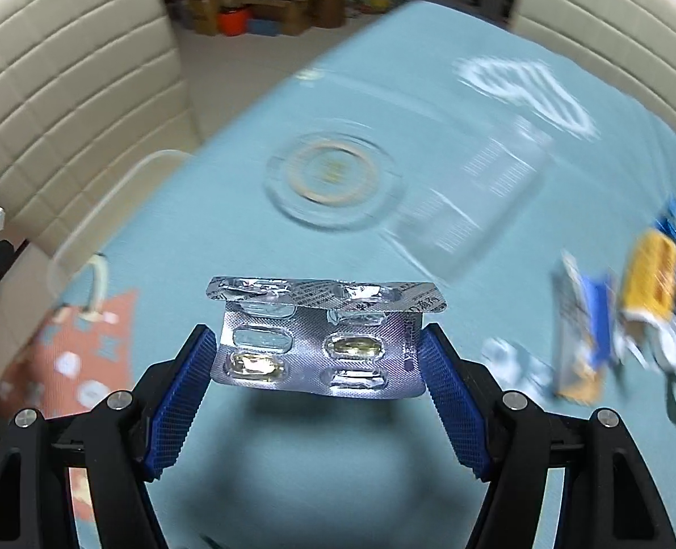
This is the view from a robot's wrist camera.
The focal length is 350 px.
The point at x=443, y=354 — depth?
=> The camera is 9.6 cm from the point at x=443, y=354.
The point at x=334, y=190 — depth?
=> The camera is 22.3 cm from the point at x=334, y=190.
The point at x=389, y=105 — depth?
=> The camera is 26.7 cm from the point at x=389, y=105.
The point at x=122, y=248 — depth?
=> The camera is 19.9 cm from the point at x=122, y=248.
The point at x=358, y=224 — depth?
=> The camera is 21.1 cm from the point at x=358, y=224.
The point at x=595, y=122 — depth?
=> The camera is 28.3 cm from the point at x=595, y=122.
